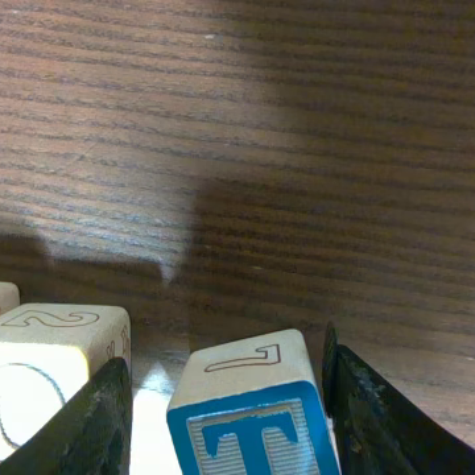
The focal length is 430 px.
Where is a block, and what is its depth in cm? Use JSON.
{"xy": [247, 424], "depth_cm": 8.1}
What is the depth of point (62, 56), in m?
0.107
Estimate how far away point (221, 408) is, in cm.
8.1
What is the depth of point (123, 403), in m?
0.087
